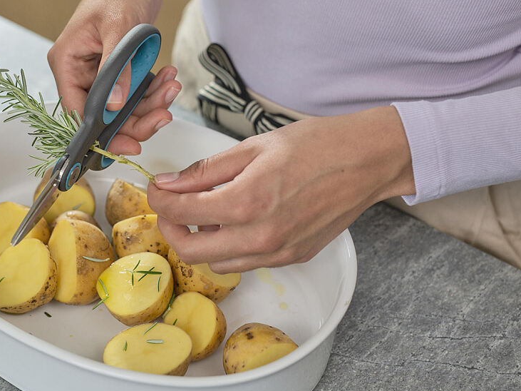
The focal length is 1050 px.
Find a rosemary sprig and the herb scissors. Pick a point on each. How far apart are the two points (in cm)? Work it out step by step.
Rosemary sprig: at (28, 114), depth ≈ 71.3 cm
Herb scissors: at (99, 119), depth ≈ 67.0 cm
Difference across the image ≈ 4.9 cm
Depth difference = 71.3 - 67.0 = 4.3 cm
Distance = sqrt(difference across the image^2 + depth difference^2) = sqrt(4.9^2 + 4.3^2) = 6.5 cm
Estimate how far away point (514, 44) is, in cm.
75.8
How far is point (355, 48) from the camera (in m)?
0.789
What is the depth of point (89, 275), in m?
0.690
